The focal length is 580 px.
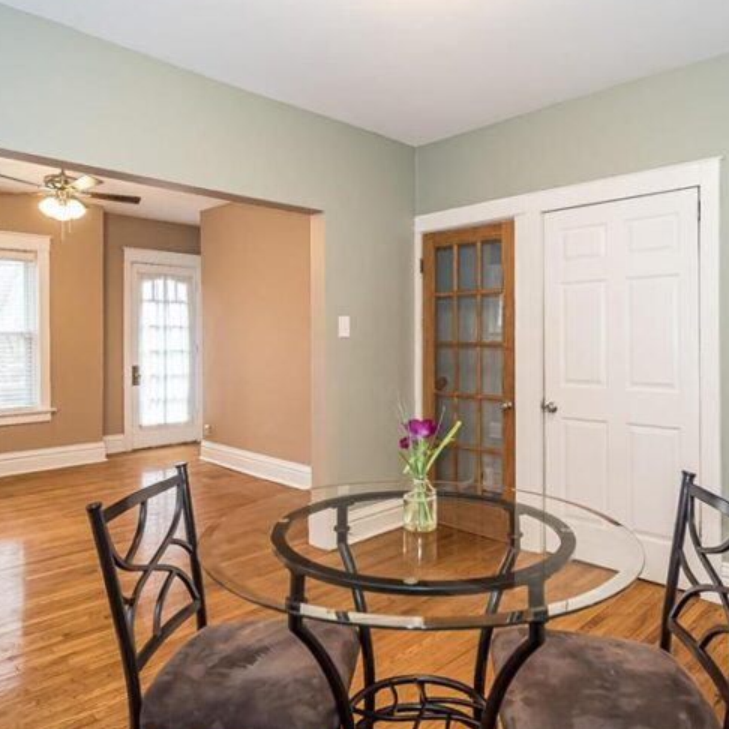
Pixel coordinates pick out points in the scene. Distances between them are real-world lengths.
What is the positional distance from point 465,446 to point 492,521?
2.03 metres

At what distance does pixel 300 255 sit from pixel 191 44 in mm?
2441

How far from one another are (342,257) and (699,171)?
2.06m

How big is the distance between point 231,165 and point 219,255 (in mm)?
2999

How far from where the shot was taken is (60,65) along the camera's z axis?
2551mm

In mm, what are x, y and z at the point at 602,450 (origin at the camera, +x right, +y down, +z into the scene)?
(1336, 481, 3228)

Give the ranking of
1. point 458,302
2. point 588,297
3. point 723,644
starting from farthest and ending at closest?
point 458,302 > point 588,297 > point 723,644

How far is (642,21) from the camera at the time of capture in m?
2.43

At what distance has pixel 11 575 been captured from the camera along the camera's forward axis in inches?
131

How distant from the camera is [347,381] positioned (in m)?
3.76

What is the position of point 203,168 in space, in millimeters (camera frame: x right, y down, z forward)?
(-838, -1024, 3021)

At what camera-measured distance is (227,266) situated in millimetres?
5930

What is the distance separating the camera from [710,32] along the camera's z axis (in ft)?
8.18

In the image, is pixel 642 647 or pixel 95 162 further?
pixel 95 162

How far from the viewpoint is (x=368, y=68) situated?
291 cm

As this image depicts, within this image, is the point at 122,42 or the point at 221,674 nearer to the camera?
the point at 221,674

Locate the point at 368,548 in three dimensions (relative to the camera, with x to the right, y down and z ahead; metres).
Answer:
(0.01, 0.55, 1.77)

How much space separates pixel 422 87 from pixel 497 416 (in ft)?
6.70

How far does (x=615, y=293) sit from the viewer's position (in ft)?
10.3

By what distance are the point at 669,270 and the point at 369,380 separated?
1919 mm

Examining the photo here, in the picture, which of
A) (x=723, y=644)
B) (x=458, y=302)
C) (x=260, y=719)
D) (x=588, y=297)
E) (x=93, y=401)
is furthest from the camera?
(x=93, y=401)

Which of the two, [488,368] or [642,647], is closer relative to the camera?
[642,647]

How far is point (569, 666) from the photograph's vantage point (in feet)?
4.69
